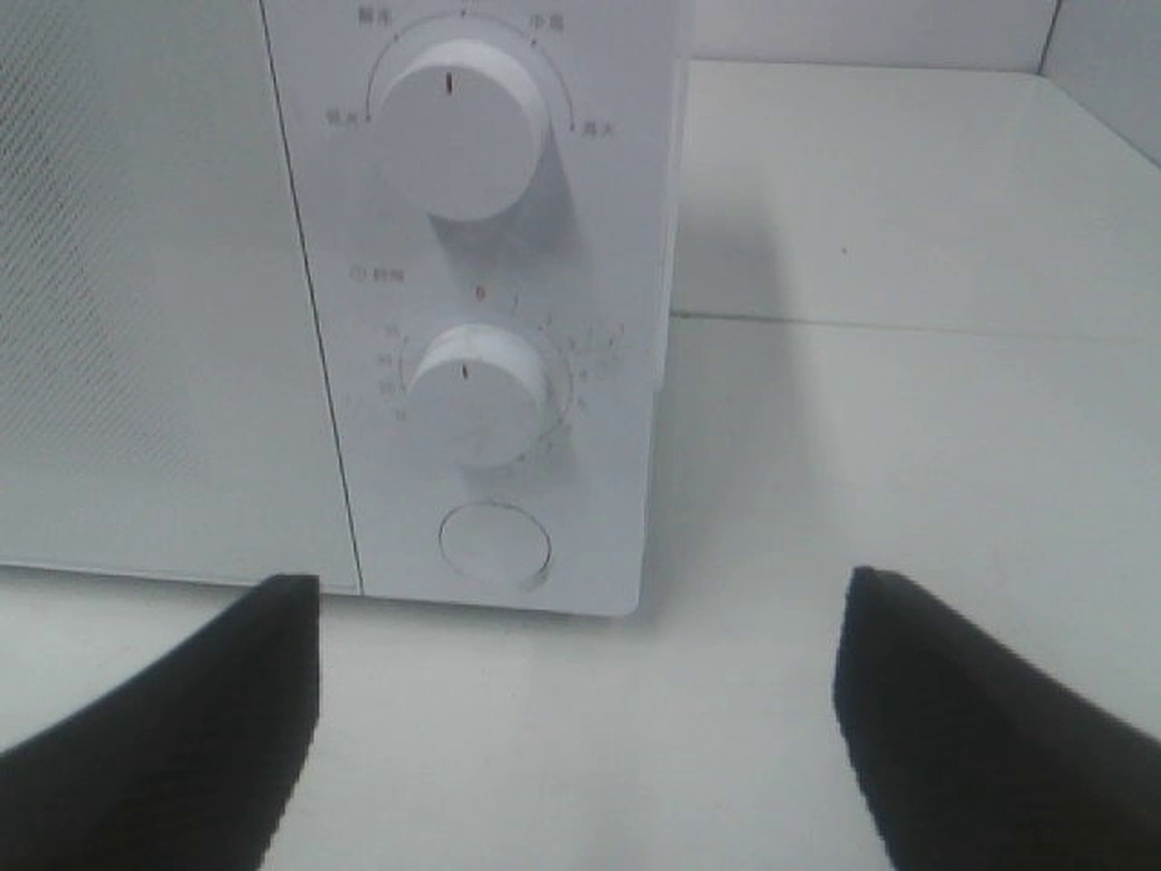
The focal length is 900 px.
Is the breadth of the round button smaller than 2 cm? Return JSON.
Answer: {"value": false}
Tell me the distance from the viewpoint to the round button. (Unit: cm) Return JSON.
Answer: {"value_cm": 28.5}
